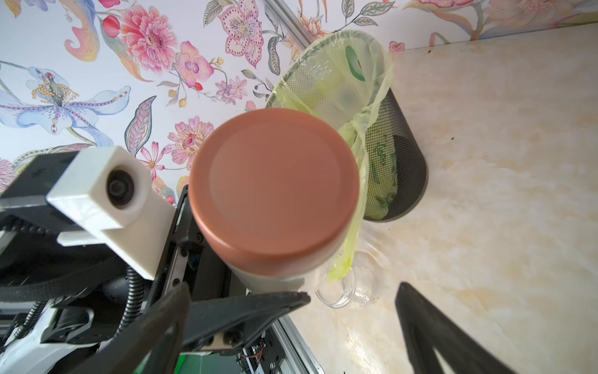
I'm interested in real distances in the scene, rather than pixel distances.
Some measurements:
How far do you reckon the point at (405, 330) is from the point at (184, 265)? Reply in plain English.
The vector from the point at (405, 330) to the point at (184, 265) has a length of 0.136 meters.
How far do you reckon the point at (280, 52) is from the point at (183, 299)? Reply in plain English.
The vector from the point at (280, 52) to the point at (183, 299) has a length of 0.747 meters.
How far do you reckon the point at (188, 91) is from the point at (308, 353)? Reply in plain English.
The vector from the point at (188, 91) to the point at (308, 353) has a length of 0.682 meters.
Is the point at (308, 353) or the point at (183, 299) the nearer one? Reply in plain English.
Out of the point at (308, 353) and the point at (183, 299), closest to the camera is the point at (183, 299).
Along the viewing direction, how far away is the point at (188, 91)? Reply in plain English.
The image puts the point at (188, 91) at a depth of 0.593 meters.
